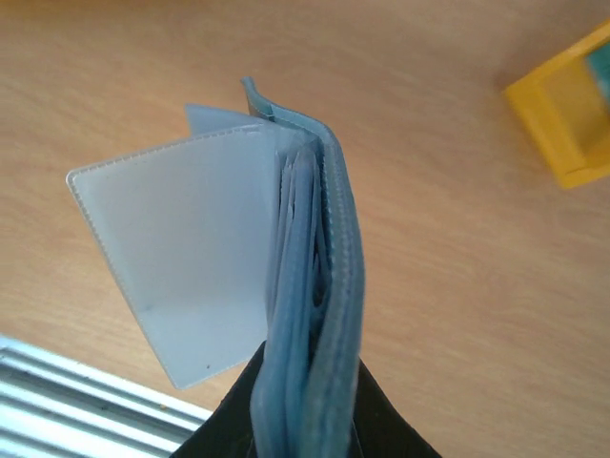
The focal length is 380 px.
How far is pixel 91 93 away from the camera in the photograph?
351 millimetres

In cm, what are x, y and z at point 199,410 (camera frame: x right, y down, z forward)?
(-10.1, 18.2, 36.7)

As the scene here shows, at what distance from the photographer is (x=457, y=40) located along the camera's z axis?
390 mm

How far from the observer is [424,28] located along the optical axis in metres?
0.386

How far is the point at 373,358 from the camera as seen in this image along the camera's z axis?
38.5cm

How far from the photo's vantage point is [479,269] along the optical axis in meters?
0.396

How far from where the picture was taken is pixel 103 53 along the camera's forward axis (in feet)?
1.155

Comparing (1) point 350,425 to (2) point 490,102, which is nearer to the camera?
(1) point 350,425

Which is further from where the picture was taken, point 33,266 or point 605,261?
point 605,261

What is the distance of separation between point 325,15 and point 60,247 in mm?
343

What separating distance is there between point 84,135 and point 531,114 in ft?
1.427

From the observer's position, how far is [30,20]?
34.5 cm

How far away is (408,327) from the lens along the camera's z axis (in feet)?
1.274

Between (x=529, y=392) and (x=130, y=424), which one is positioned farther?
(x=529, y=392)

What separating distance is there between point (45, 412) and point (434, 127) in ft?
1.555

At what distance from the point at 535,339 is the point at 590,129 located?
23.7 cm

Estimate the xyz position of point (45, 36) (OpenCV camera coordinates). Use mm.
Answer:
(-240, -177, 346)

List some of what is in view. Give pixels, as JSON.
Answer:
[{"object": "blue-teal card holder", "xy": [315, 286]}]
